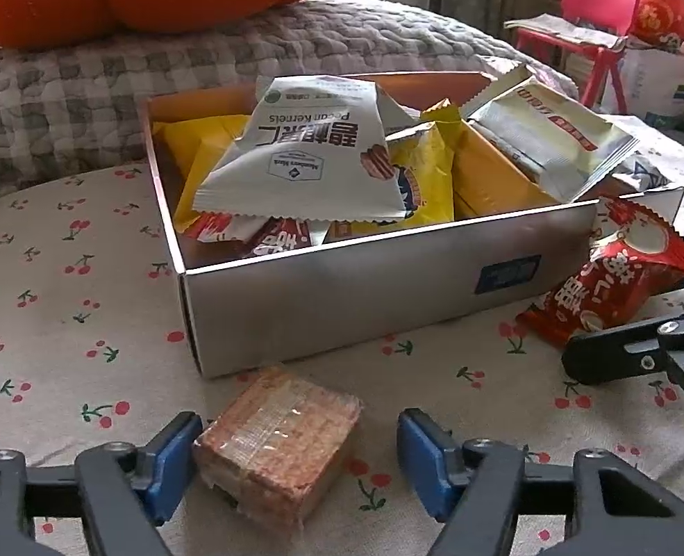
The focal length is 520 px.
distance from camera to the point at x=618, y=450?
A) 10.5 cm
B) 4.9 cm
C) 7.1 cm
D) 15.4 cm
D
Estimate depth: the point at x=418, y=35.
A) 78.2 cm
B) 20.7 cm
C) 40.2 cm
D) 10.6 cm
C
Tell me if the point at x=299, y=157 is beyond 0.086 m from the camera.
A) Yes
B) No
A
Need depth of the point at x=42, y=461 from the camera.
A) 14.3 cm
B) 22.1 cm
A
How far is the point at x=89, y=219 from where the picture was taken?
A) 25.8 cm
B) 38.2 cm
A
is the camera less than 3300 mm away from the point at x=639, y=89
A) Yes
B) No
A
